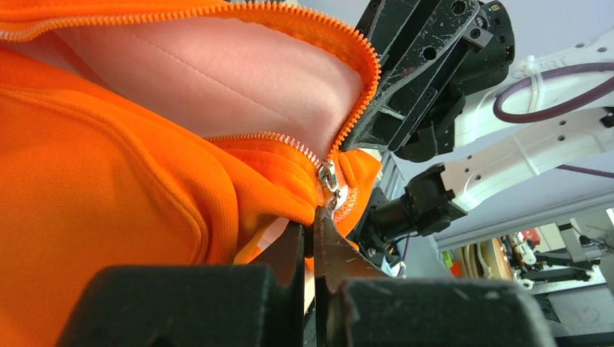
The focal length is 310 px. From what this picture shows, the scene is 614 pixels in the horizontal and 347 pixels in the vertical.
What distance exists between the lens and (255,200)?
118 mm

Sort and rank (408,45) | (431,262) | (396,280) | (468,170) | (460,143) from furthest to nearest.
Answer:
(431,262) > (468,170) > (460,143) > (408,45) > (396,280)

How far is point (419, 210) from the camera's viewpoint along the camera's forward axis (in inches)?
18.68

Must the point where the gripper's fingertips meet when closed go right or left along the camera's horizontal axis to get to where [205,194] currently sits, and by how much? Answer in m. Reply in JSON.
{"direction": "left", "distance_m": 0.038}

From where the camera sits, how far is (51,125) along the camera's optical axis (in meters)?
0.103

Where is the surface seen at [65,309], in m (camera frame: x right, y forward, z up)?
(-0.087, 0.110, -0.048)

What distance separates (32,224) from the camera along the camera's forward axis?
101mm

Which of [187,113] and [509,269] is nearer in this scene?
[187,113]

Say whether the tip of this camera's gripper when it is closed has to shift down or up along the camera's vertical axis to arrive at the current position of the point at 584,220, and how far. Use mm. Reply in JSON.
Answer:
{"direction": "down", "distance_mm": 108}

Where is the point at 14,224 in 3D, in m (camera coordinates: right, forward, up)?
(-0.096, 0.099, -0.016)

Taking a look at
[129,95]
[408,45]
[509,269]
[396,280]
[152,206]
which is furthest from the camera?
[509,269]

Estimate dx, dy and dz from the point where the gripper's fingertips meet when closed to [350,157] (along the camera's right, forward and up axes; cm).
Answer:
(1.9, 1.2, 2.8)

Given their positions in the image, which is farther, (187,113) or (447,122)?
(447,122)

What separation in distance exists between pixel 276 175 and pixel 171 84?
0.058 meters

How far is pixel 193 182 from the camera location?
11.0cm

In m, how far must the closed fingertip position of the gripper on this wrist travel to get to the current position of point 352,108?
0.054

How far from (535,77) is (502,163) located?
0.474 ft

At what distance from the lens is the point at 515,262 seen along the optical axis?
50.69 inches

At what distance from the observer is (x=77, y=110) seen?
10.4 centimetres

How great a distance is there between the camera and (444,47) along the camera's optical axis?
0.177m

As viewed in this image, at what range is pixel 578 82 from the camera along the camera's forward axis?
28.8cm

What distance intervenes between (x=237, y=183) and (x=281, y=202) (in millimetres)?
18

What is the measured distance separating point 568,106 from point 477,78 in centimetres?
10.5

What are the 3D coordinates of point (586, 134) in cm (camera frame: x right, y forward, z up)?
(31.4, 35.5, 4.5)

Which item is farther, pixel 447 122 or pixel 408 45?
pixel 447 122

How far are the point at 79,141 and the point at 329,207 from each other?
100 mm

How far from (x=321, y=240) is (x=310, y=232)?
0.016 m
